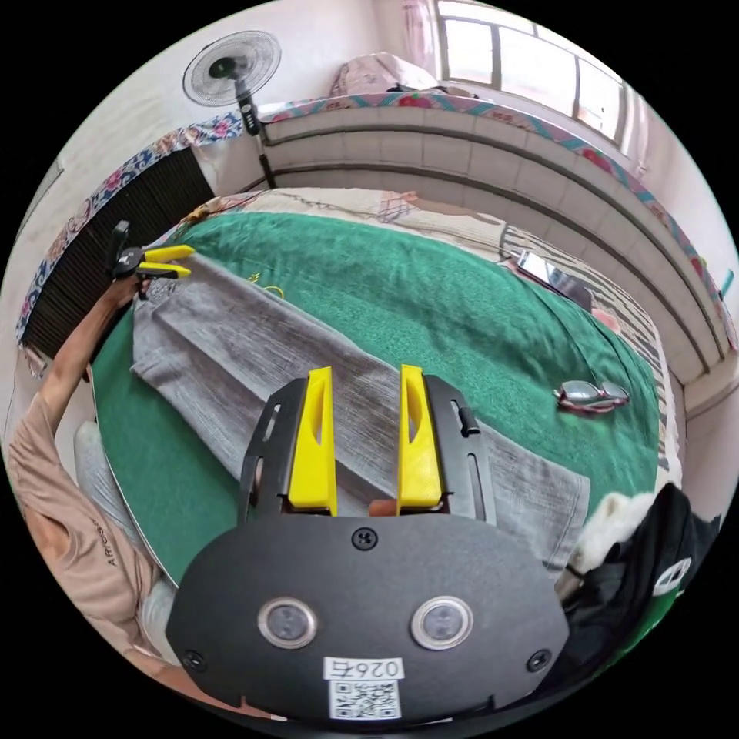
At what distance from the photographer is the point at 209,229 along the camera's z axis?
56.2 cm

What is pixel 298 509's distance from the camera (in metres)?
0.059

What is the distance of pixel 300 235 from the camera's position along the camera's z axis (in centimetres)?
43.8

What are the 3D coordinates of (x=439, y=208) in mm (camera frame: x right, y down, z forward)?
(189, -464, 488)

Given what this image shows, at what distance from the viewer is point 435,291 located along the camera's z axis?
13.23 inches

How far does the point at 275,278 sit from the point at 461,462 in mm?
467

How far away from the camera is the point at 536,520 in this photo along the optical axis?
0.189 metres

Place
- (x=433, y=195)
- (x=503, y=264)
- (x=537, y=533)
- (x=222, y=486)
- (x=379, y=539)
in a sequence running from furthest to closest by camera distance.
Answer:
(x=433, y=195), (x=503, y=264), (x=222, y=486), (x=537, y=533), (x=379, y=539)

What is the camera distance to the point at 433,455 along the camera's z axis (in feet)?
0.236

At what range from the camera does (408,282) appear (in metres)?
0.349

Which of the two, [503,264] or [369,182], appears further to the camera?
[369,182]

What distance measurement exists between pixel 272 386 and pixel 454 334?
11.00 inches

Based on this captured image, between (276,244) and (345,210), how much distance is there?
22.5 centimetres

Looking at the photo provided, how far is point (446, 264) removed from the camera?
354 millimetres

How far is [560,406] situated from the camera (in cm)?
25.4

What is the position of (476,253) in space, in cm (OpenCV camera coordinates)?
(22.4, -25.9, 39.2)

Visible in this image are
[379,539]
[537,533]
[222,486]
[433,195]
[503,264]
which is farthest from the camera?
[433,195]

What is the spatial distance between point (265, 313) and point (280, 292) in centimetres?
7.1

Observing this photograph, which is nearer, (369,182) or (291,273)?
(291,273)

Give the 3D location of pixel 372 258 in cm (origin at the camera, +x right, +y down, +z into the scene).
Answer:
(-0.1, -22.2, 38.1)

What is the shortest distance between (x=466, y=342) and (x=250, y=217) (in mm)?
752

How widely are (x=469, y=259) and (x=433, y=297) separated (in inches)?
5.25

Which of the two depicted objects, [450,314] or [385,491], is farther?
[450,314]
